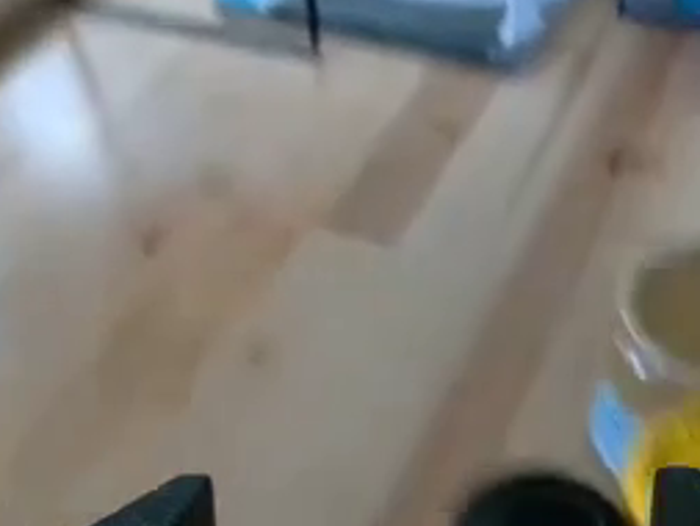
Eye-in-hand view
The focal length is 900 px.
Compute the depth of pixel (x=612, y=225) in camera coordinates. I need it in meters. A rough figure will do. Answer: ~0.44 meters
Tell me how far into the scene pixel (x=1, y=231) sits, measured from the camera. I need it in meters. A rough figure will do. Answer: ~0.47 meters
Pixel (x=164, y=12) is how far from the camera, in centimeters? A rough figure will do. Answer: ~62 centimeters
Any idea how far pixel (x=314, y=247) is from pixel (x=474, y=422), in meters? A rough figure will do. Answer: ~0.13 meters
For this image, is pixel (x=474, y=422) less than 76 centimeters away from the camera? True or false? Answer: true
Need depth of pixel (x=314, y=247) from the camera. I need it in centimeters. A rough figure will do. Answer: ~44 centimeters
